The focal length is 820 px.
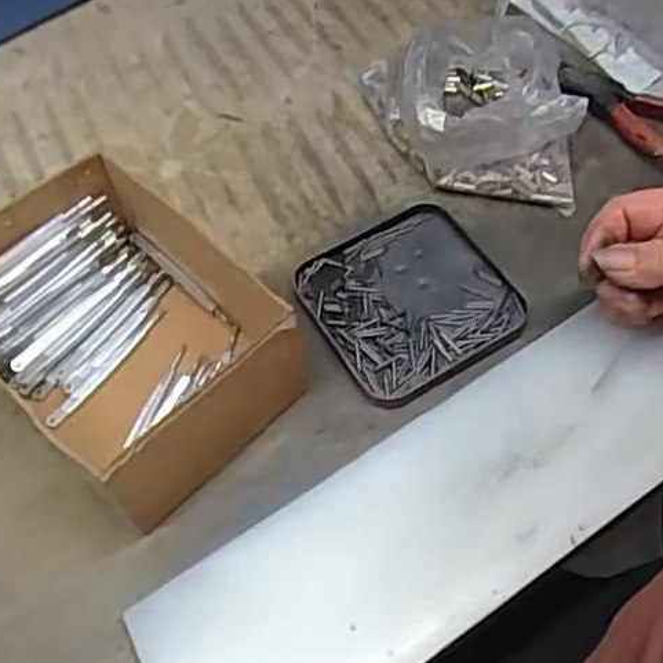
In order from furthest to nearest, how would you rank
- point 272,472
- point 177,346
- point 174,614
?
point 177,346, point 272,472, point 174,614

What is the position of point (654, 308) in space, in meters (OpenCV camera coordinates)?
(0.156, -0.011, 0.385)

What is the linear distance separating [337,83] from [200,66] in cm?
9.0

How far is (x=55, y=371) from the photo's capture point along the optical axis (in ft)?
1.40

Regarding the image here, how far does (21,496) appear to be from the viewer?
1.324 feet

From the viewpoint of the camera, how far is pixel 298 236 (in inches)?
18.90

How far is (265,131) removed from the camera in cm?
52.3

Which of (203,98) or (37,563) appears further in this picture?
(203,98)

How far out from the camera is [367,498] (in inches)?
14.90

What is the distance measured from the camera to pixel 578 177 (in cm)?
48.3

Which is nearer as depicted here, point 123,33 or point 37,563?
point 37,563

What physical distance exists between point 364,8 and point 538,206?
20.2 centimetres

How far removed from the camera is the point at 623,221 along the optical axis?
0.38 metres

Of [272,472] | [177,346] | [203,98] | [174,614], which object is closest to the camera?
[174,614]

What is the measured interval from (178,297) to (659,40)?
354 millimetres

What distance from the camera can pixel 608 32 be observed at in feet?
1.75

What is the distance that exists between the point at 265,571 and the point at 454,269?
0.19 m

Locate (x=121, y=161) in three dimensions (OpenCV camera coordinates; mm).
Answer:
(-128, -104, 514)

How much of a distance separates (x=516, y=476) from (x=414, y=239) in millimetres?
154

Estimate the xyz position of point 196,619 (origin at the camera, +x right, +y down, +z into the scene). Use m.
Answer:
(-0.058, 0.125, 0.358)

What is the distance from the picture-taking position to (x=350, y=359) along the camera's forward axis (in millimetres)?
429

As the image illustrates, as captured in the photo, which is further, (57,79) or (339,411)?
(57,79)

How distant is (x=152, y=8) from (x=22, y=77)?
3.81 inches
